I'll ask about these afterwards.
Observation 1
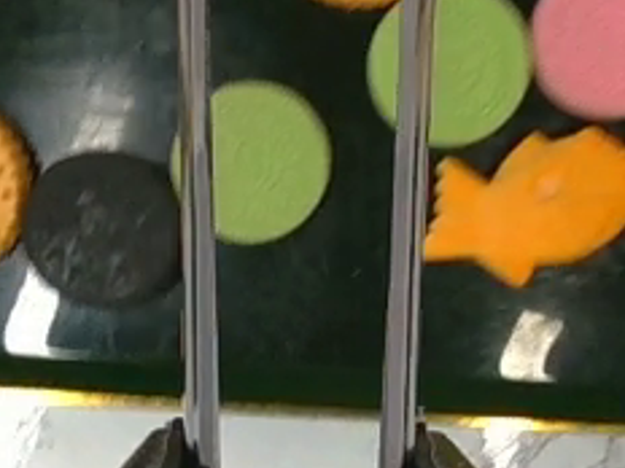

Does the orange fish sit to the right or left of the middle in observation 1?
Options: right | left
right
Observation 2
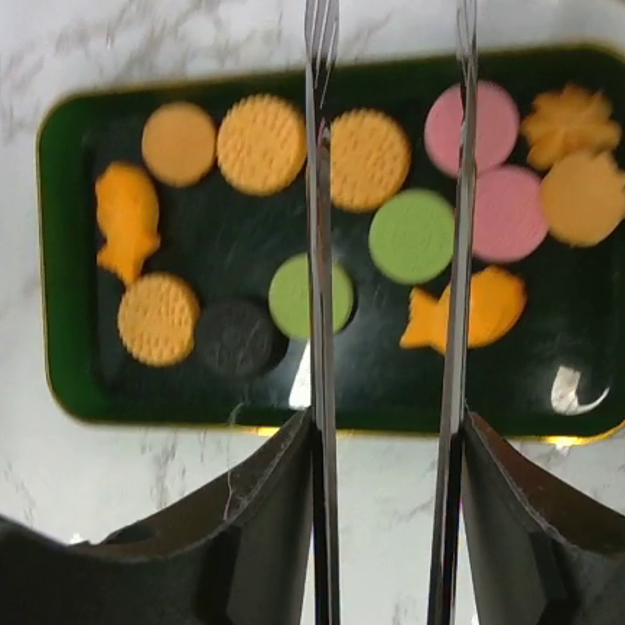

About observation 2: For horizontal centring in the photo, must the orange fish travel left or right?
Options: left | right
right
